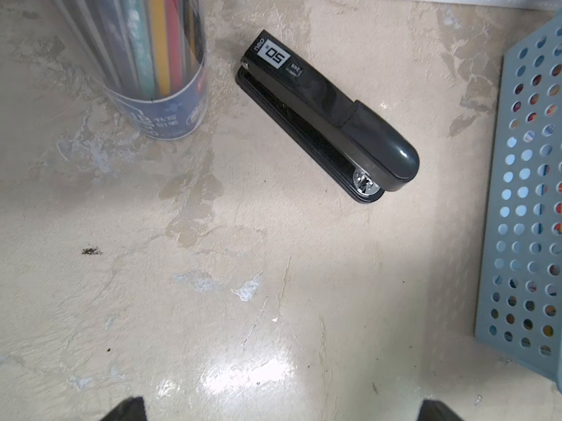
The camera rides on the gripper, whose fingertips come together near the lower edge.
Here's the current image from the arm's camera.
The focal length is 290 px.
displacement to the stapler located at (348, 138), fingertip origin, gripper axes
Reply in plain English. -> Move the gripper 4.3 cm right, 6.3 cm up and 15.0 cm forward.
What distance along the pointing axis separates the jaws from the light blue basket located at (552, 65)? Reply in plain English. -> 20.9 cm ahead.
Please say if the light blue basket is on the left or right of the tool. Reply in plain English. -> Easy: right.
